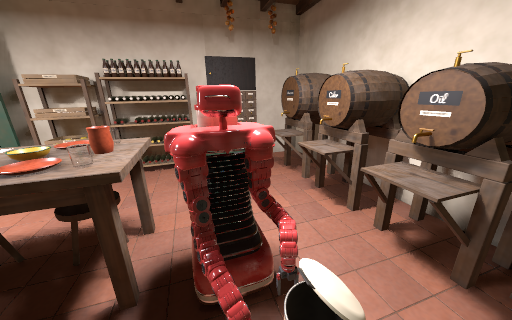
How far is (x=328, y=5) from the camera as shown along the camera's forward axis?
2731 mm

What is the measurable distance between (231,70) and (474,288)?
343.7 centimetres

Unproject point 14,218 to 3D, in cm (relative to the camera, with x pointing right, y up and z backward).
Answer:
(-228.2, -55.3, -192.1)

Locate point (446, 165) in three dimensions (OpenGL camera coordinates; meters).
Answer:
(1.075, -0.031, -1.147)

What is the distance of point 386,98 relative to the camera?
1.705 meters

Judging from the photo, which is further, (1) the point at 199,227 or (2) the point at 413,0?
(2) the point at 413,0

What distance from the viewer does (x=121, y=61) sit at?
2709mm

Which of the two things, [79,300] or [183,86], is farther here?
[183,86]

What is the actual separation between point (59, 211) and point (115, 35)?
2621mm

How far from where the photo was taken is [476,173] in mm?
1028

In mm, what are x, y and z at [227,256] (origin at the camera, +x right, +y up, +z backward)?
(-150, -508, -1071)

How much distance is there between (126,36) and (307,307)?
11.734ft

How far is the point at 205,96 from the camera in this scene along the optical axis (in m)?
0.822

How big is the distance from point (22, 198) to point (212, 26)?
3106mm

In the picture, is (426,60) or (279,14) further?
(279,14)

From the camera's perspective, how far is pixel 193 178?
3.043 feet

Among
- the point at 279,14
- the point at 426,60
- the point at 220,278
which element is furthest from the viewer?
the point at 279,14

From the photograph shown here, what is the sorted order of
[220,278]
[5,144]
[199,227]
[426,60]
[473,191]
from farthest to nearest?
[5,144], [426,60], [473,191], [199,227], [220,278]

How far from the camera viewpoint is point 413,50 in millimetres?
1796

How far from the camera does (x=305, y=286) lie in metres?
0.815

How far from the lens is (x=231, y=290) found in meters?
0.773

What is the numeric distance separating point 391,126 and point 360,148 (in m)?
0.438

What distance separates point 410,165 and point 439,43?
1068 millimetres
